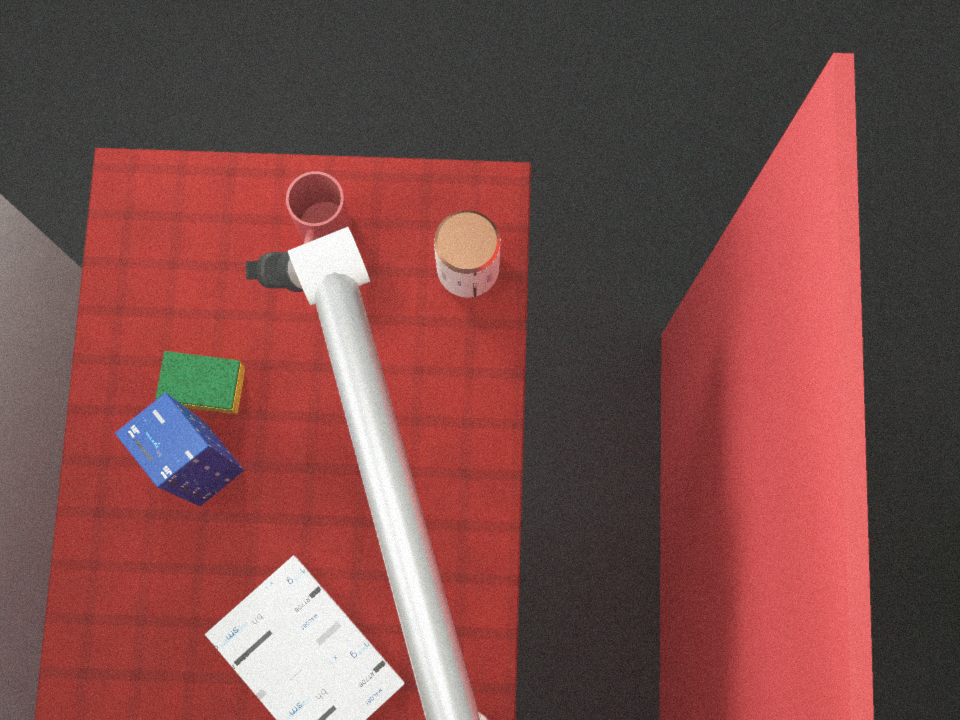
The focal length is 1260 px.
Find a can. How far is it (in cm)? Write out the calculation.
Location: (467, 253)
Edge pixels: (435, 254), (499, 254)
Apparent span = 499 - 435 = 64 px
Real span ≈ 7.1 cm
Depth = focal length * real span / apparent span = 1260 * 7.1 / 64 = 139.8 cm
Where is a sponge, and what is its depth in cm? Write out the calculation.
Location: (202, 381)
Edge pixels: (159, 377), (241, 387)
Apparent span = sqrt((241 - 159)^2 + (387 - 377)^2) = 83 px
Real span ≈ 9.5 cm
Depth = focal length * real span / apparent span = 1260 * 9.5 / 83 = 144.2 cm
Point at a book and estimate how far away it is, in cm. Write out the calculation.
Location: (303, 651)
Edge pixels: (259, 698), (349, 620)
Apparent span = sqrt((349 - 259)^2 + (698 - 620)^2) = 119 px
Real span ≈ 12.9 cm
Depth = focal length * real span / apparent span = 1260 * 12.9 / 119 = 136.6 cm
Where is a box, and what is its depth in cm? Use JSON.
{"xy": [179, 451], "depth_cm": 126.2}
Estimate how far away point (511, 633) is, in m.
1.417
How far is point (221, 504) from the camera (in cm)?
144.8
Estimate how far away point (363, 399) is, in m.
1.118
